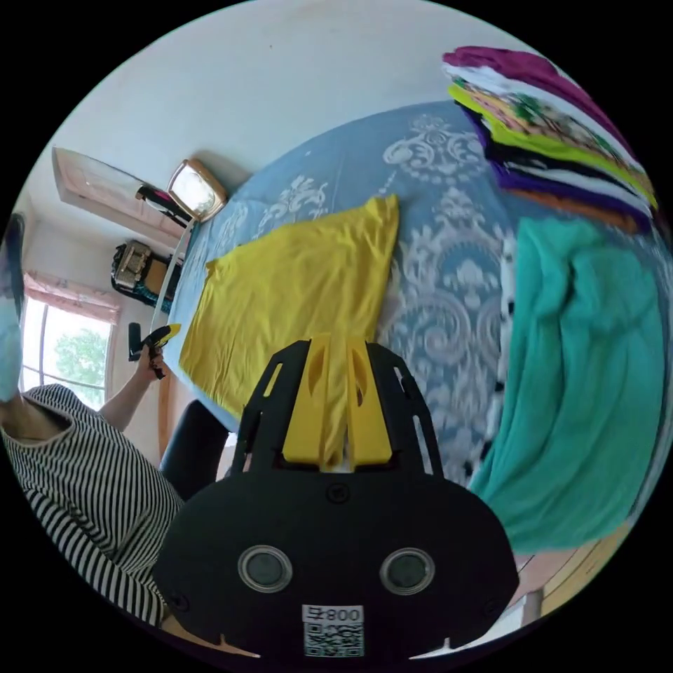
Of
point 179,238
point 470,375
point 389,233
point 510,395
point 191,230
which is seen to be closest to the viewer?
point 510,395

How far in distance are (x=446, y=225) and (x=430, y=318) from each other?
0.176 m

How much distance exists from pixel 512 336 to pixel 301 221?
0.538 meters

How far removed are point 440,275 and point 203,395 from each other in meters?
0.759

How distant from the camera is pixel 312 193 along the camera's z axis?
508 millimetres

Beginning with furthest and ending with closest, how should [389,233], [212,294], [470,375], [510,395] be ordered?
1. [212,294]
2. [389,233]
3. [470,375]
4. [510,395]

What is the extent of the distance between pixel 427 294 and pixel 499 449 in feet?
0.764

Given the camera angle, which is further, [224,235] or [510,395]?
[224,235]

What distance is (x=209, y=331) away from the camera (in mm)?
626

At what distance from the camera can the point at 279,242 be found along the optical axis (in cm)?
50.6

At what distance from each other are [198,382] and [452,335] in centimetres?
74.4

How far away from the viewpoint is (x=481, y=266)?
239 mm

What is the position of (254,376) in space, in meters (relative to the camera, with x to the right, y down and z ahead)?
(-0.201, 0.079, 0.436)

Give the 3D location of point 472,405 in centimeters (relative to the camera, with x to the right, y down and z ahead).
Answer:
(17.6, 8.4, 21.8)

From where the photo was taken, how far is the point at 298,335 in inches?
14.99

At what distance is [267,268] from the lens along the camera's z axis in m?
0.502

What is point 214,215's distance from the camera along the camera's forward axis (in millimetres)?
1093

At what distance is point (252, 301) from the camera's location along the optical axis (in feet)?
1.668

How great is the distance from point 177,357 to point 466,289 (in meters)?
1.280

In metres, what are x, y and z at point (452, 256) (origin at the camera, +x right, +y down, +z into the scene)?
(0.181, -0.137, 0.267)

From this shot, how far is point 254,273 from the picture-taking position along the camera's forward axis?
54.0cm

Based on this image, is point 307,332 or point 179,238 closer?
point 307,332
